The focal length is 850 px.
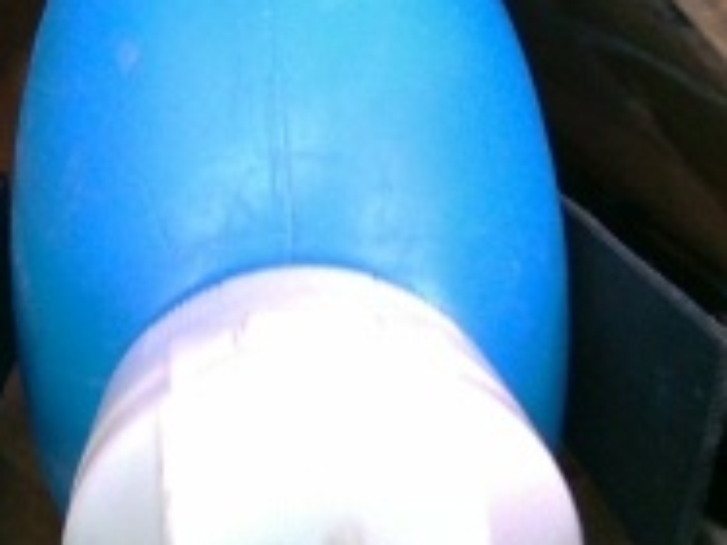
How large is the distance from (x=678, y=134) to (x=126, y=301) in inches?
2.51

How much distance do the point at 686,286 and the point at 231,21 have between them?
1.88 inches

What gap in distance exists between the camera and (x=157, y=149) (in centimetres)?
7.2

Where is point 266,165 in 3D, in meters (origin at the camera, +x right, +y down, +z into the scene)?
(-0.008, -0.009, 0.071)

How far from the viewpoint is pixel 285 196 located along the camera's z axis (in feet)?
0.232

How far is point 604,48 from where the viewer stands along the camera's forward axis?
8.7 cm

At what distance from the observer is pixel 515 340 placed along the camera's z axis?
7.8cm

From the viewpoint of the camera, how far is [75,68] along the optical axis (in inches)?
2.98

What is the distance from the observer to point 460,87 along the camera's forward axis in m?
0.078

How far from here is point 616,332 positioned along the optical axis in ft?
0.292

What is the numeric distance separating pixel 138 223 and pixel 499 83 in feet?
0.118

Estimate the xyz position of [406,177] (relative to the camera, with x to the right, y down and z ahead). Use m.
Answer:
(0.003, -0.008, 0.074)

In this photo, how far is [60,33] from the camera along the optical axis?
0.258ft

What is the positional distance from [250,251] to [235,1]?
2.4cm

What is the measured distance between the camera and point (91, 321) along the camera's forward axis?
0.071 m

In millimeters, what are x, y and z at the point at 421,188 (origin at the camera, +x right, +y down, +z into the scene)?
(5, -7, 74)

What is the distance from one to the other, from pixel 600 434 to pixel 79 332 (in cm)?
5.2
